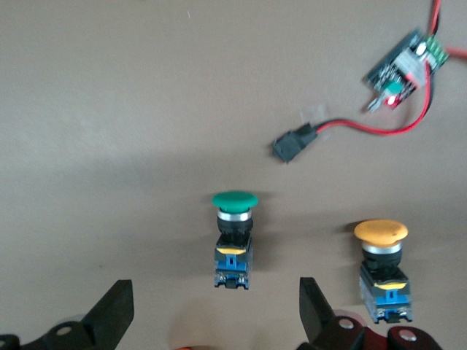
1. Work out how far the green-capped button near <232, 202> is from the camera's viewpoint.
Close to 23.0 cm.
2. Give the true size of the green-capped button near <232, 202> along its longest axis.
I'd say 3.7 cm.
